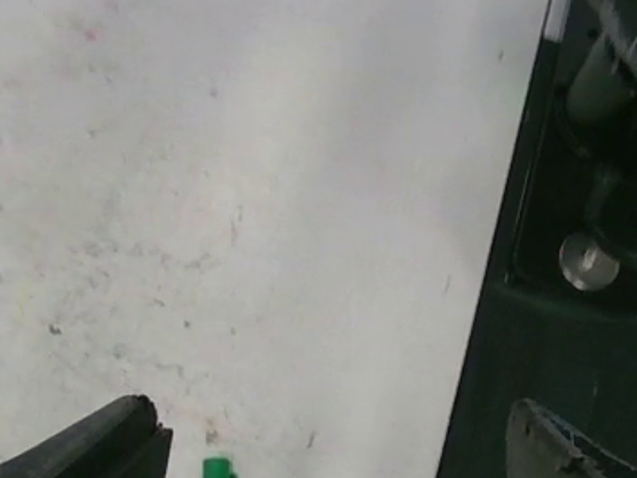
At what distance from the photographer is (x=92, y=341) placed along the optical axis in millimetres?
338

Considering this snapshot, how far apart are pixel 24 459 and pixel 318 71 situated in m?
0.322

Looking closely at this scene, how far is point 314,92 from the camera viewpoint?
400 millimetres

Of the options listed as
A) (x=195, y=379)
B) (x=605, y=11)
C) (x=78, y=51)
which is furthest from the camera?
(x=78, y=51)

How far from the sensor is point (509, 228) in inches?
14.97

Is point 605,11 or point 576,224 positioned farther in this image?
point 576,224

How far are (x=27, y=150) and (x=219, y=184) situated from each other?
0.088 m

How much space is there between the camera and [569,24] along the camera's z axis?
0.428 m

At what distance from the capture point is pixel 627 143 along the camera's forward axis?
1.206 feet

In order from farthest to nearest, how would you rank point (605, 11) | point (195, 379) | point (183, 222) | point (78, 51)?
point (78, 51), point (183, 222), point (195, 379), point (605, 11)

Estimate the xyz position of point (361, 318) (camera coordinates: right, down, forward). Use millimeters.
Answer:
(20, 37, 355)

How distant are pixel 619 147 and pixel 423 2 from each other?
0.437ft

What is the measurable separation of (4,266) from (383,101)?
0.196 m

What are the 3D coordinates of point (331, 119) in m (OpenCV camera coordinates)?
(0.007, -0.058, 0.394)

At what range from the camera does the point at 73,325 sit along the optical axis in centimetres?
34.0

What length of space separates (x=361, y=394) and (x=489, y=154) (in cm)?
14.1

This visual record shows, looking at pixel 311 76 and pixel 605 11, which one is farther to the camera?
pixel 311 76

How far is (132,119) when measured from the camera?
38.3 centimetres

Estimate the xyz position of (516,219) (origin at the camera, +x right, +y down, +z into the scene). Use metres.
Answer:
(0.098, -0.009, 0.383)

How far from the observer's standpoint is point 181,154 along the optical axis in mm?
378

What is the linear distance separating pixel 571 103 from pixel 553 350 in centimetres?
12.0

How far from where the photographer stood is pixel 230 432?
1.078ft

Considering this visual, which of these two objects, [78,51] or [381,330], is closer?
[381,330]
